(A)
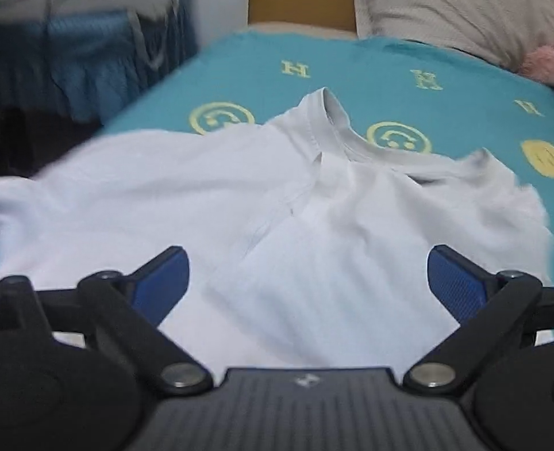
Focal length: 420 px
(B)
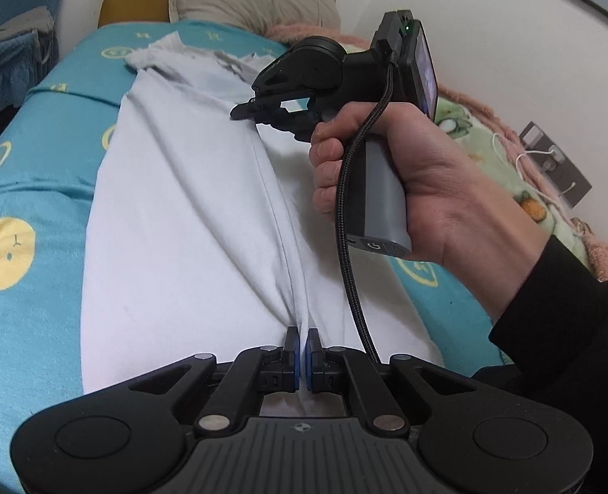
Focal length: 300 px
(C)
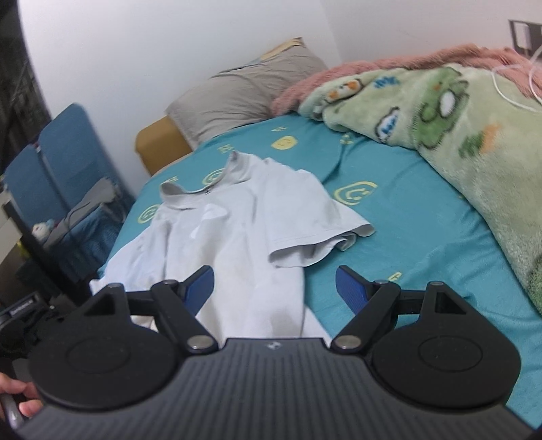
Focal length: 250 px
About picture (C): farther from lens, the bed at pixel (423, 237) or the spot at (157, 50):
The spot at (157, 50).
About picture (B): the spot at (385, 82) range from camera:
7.0in.
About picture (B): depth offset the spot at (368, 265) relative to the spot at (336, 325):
2.3in.
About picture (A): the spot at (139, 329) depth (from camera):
2.9in.
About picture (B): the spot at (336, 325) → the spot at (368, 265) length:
3.0in.
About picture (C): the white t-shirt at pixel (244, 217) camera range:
15.5in.
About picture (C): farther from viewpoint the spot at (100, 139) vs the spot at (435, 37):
The spot at (100, 139).
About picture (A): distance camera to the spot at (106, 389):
2.2in.
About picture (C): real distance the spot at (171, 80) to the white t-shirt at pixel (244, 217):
37.6in.
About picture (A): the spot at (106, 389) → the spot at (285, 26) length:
32.5in.
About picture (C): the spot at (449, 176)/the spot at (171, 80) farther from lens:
The spot at (171, 80).
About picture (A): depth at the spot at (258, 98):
20.4in.
